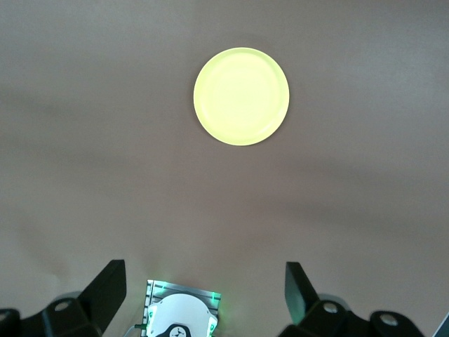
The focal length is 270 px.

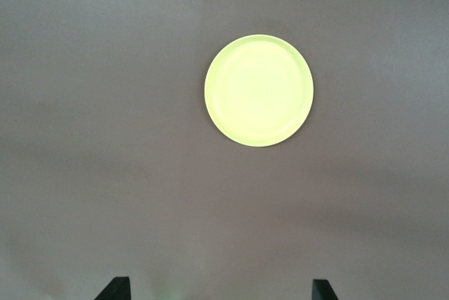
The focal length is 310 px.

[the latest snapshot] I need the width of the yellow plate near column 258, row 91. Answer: 0.188m, roughly.
